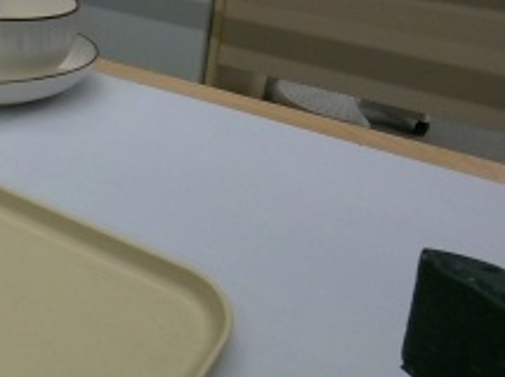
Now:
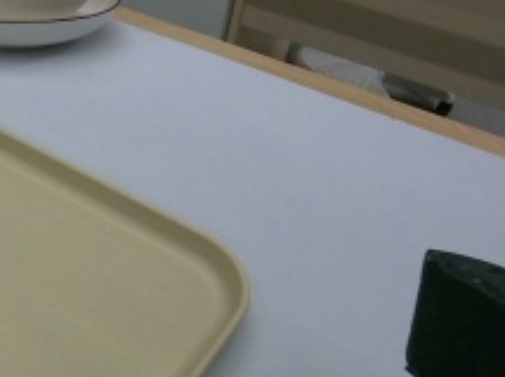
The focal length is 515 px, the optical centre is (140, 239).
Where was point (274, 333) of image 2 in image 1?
[260, 354]
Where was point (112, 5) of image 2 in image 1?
[90, 59]
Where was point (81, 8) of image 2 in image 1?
[62, 64]
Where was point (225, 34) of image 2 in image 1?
[202, 76]
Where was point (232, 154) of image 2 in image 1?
[211, 189]
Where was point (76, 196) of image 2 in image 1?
[66, 240]
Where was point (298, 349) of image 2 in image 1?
[283, 368]
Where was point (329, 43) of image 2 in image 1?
[303, 76]
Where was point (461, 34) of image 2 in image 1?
[428, 58]
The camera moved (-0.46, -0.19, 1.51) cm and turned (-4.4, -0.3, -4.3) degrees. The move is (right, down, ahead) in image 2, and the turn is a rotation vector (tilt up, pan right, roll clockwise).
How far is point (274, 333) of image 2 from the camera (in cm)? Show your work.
Same point in image 1: (260, 354)
Lens distortion: small
Without the rotation = (260, 354) rotated by (4.4, 0.3, 4.3) degrees = (254, 322)
Parallax in x = 254 - 274 = -20 px
Pixels from centre = 254 - 140 = 114 px
Depth = (focal length * move right - pixels from centre * move ahead) / parallax = (515 * (-0.46) - 114 * 1.51) / (-20) = (-236.9 - 172.14) / (-20) = -409.04 / (-20) = 20.5 cm
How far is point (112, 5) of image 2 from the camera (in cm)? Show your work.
Same point in image 1: (90, 59)
Lens distortion: small
Without the rotation = (90, 59) rotated by (4.4, 0.3, 4.3) degrees = (107, 10)
Parallax in x = 107 - 112 = -5 px, too small to triangulate
Depth: about 40.0 cm
